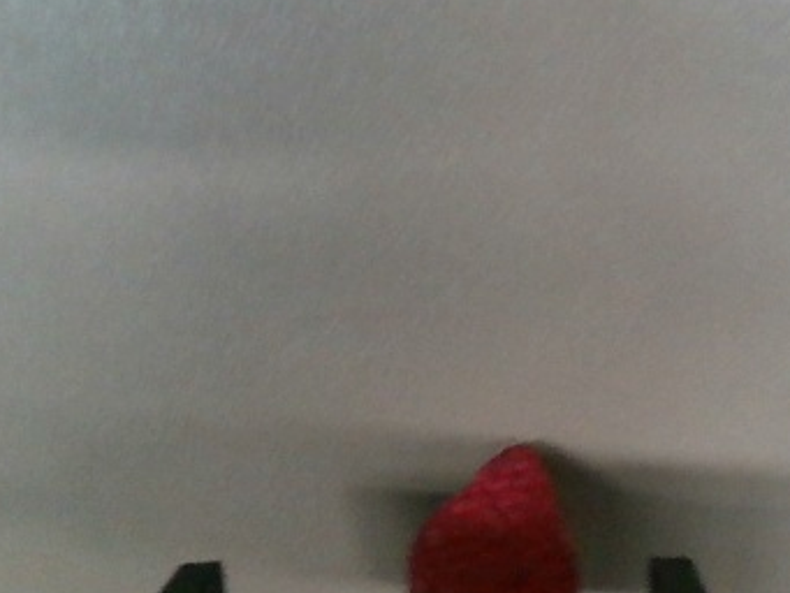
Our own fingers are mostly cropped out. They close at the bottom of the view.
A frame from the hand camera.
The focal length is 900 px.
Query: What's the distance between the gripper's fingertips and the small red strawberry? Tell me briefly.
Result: Approximately 1.7 centimetres.
